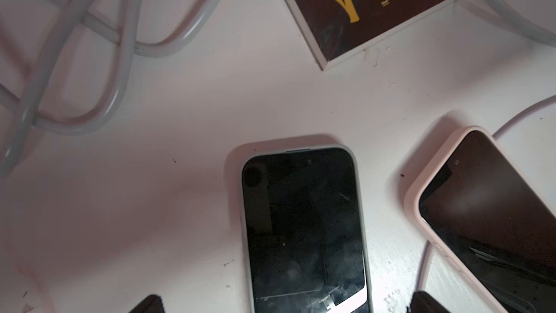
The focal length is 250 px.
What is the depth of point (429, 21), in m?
0.184
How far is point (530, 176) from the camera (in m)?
0.188
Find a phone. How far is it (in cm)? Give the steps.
Position in the image: (303, 214)
Opposite edges: (248, 277), (366, 266)
Size in the image = √((366 − 248)² + (277 − 266)²) = 119 px
Real size ≈ 7.2 cm
Distance from the camera = focal length × real size / size in the image = 250 × 7.2 / 119 = 15.1 cm
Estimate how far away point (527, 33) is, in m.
0.190
